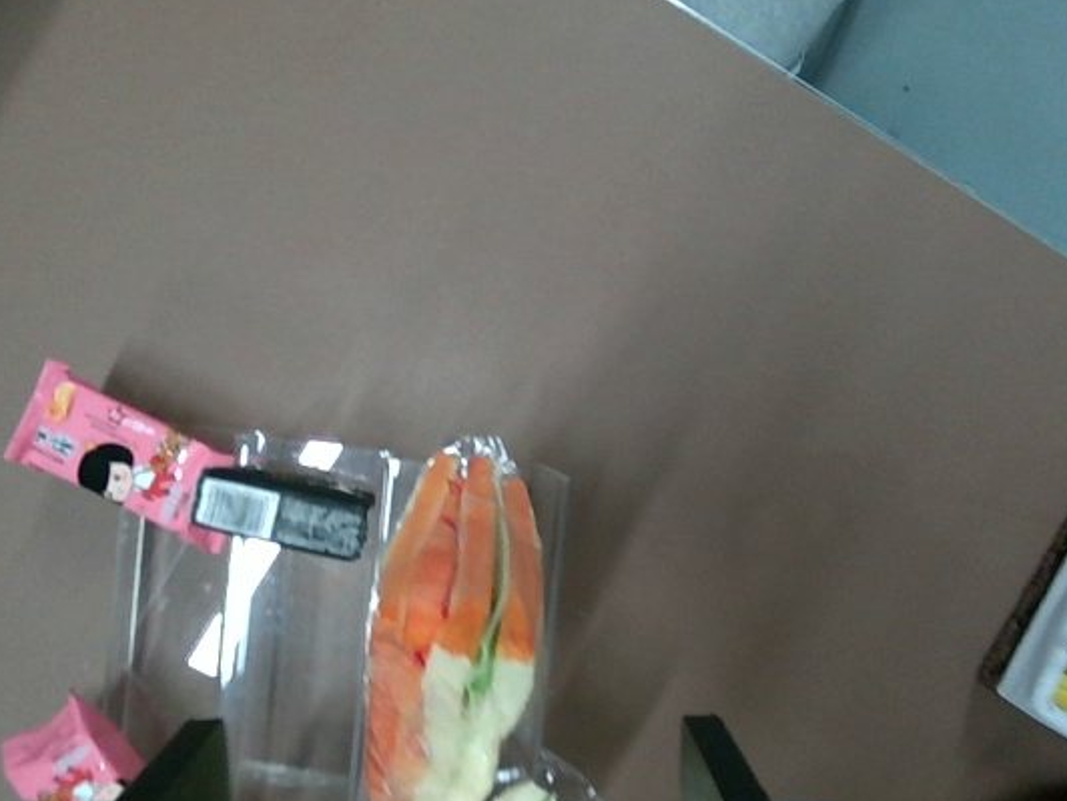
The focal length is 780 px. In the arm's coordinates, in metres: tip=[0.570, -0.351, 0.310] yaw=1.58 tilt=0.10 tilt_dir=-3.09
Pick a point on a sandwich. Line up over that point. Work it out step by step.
Sandwich: at (464, 641)
Where the gripper would land: (477, 644)
Error right in the picture ~ -0.004 m
Error up in the picture ~ 0.001 m
Picture right, in the arm's axes = (cos(yaw), sin(yaw)) = (cos(1.58), sin(1.58)) = (-0.009, 1.000)
Picture up, in the arm's axes = (-sin(yaw), cos(yaw)) = (-1.000, -0.009)
Move = error right * picture right + error up * picture up = -0.004 * (-0.009, 1.000) + 0.001 * (-1.000, -0.009) = (-0.001, -0.004) m
New position = tip + move = (0.570, -0.351) + (-0.001, -0.004) = (0.569, -0.355) m
Distance to move = sqrt((-0.001)**2 + (-0.004)**2) = 0.004 m
Lined up already (within 0.02 m)? 0.004 < 0.02, so yes
